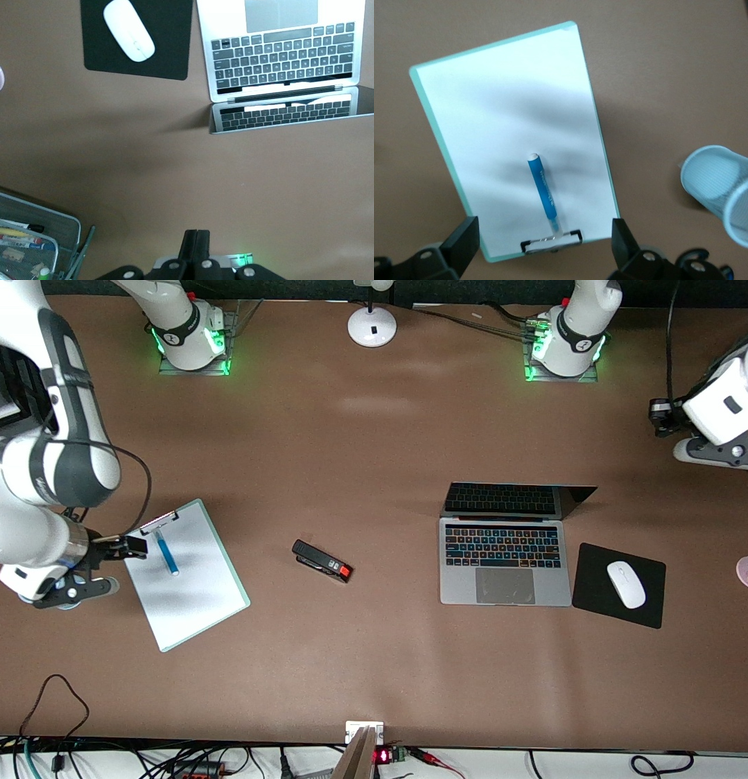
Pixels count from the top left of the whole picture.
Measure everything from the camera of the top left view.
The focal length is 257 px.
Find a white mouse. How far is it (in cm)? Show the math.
Pixel: (129, 38)
Edges: (114, 38), (142, 22)
Size in the image = √((142 - 114)² + (38 - 22)²) = 32 px
Physical size ≈ 5.9 cm
Depth = focal length × physical size / size in the image = 257 × 5.9 / 32 = 47.4 cm
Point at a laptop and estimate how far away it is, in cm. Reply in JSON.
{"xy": [284, 47], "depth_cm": 48.9}
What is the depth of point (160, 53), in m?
0.497
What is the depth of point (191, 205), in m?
0.619
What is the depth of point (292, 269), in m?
0.691
